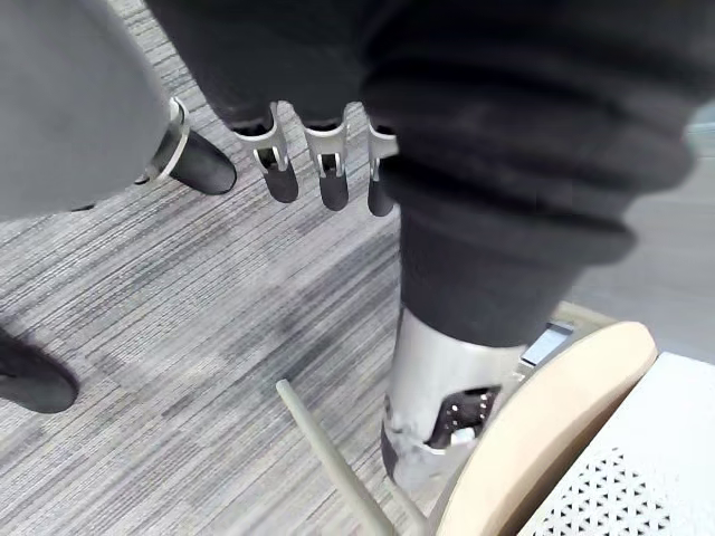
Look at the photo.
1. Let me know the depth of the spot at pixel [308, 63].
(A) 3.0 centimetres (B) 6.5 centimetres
(B) 6.5 centimetres
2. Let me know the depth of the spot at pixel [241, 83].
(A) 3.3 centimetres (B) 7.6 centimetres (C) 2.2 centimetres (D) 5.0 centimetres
(B) 7.6 centimetres
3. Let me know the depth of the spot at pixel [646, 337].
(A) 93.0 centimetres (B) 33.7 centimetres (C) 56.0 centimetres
(B) 33.7 centimetres
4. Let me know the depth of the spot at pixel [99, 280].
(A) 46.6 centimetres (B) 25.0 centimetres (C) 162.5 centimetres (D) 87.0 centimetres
(A) 46.6 centimetres
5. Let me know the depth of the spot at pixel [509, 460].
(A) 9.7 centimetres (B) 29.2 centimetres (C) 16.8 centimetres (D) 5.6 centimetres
(B) 29.2 centimetres
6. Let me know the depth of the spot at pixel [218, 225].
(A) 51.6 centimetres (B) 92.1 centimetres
(A) 51.6 centimetres
